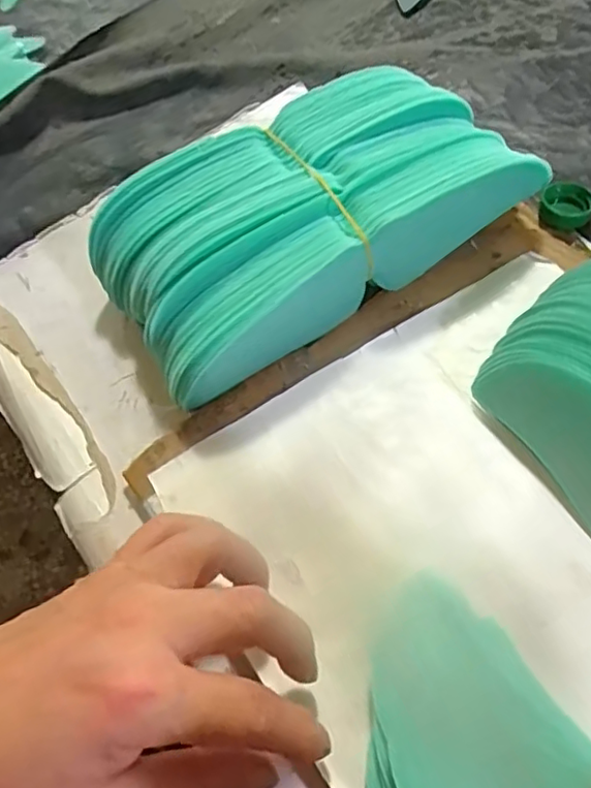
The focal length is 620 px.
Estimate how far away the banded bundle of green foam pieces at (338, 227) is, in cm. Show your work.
Edge pixels: (167, 391), (547, 163)
Real span ≈ 25.5 cm
Span in the image = √((547 - 167)² + (391 - 163)²) = 443 px
Depth = focal length · real span / span in the image = 620 · 25.5 / 443 = 35.7 cm
